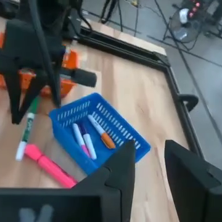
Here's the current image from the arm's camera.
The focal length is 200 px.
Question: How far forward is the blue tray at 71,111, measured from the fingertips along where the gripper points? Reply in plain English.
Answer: The blue tray at 71,111 lies ahead of the gripper tips, along the gripper axis, by 23.5 centimeters.

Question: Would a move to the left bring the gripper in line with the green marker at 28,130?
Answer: yes

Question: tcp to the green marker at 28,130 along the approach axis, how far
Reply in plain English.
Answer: Only counting the approach direction, the green marker at 28,130 is forward of the fingertip plane by 20.5 centimeters.

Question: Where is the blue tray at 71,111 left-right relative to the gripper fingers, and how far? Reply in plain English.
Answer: In the left-right direction, the blue tray at 71,111 is displaced from the claw by 11.5 centimeters left.

